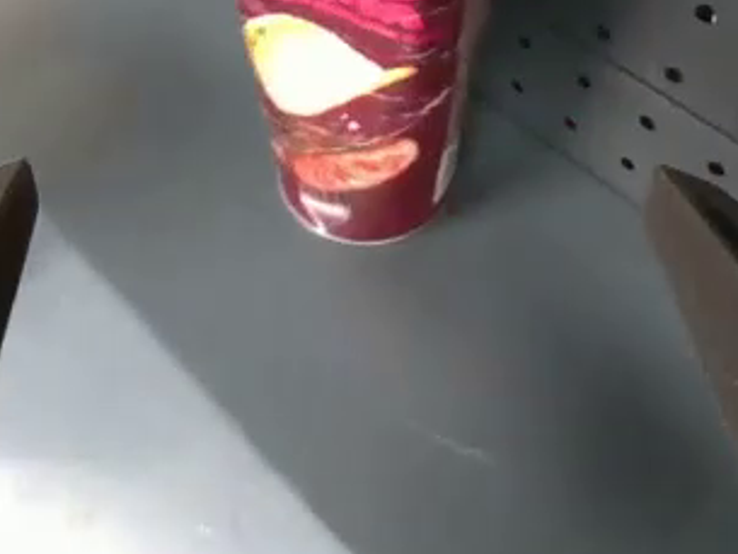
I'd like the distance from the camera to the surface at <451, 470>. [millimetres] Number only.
265
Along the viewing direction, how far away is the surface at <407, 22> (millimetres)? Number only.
189
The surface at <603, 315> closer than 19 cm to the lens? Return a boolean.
False
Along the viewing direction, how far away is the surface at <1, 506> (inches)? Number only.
10.2
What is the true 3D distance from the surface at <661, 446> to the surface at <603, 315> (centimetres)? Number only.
4.6
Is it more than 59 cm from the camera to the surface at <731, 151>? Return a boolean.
False
